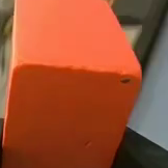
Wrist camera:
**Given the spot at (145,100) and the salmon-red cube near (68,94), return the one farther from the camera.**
The spot at (145,100)

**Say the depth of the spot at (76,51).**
7.9 cm

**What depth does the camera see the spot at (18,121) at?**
8.0 cm

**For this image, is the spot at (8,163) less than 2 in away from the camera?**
No

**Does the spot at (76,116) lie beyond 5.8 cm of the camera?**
Yes

